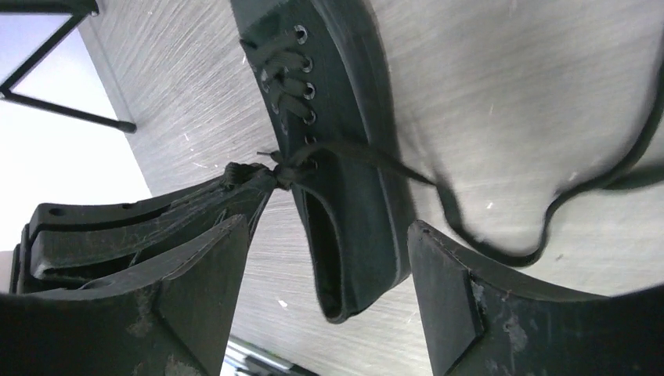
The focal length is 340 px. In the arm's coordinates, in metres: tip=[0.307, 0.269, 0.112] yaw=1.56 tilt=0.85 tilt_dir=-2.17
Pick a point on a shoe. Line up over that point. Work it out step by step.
Shoe: at (310, 41)
Going straight down, the gripper lands at: (436, 167)
Gap right in the picture ≈ -0.069 m
Gap up in the picture ≈ 0.072 m
Picture right, in the arm's axes = (cos(yaw), sin(yaw)) = (cos(1.56), sin(1.56)) = (0.011, 1.000)
Picture up, in the arm's axes = (-sin(yaw), cos(yaw)) = (-1.000, 0.011)
Move = gap right × picture right + gap up × picture up = -0.069 × (0.011, 1.000) + 0.072 × (-1.000, 0.011) = (-0.073, -0.068) m
New position = tip + move = (0.307, 0.269) + (-0.073, -0.068) = (0.234, 0.201) m
Length of the move = √((-0.073)² + (-0.068)²) = 0.100 m
Lined up before moving (within 0.02 m)? 0.100 ≥ 0.02, so no
